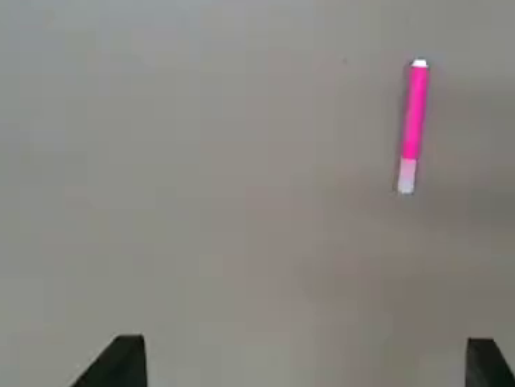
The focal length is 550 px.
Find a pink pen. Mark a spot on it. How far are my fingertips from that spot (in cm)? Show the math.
Where the fingertips would meet: at (309, 346), depth ≈ 15.6 cm
Pink pen: at (411, 126), depth ≈ 53.6 cm
Ahead = object depth - fingertip depth = 53.6 - 15.6 = 38.0 cm
Right of the fingertips ≈ 7.9 cm
Down from the fingertips ≈ -9.2 cm
Total distance = √(ahead² + right² + down²) = √(38.0² + 7.9² + (-9.2)²) = 39.9 cm
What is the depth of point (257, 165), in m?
0.562
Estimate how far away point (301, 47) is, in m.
0.530
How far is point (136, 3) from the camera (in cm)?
52.4
